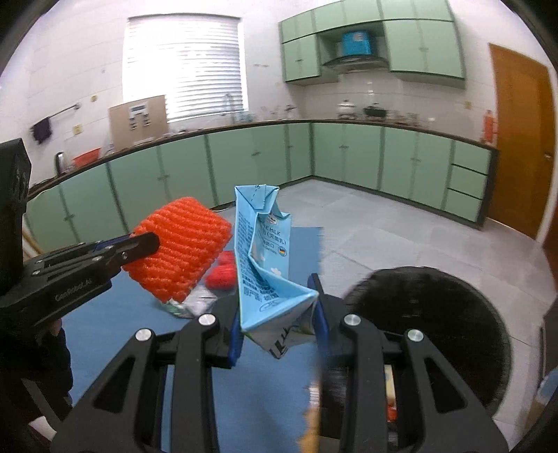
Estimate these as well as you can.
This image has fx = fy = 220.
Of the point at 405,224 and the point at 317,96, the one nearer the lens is the point at 405,224.
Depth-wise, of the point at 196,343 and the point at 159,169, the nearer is the point at 196,343.
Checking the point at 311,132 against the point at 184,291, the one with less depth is the point at 184,291.
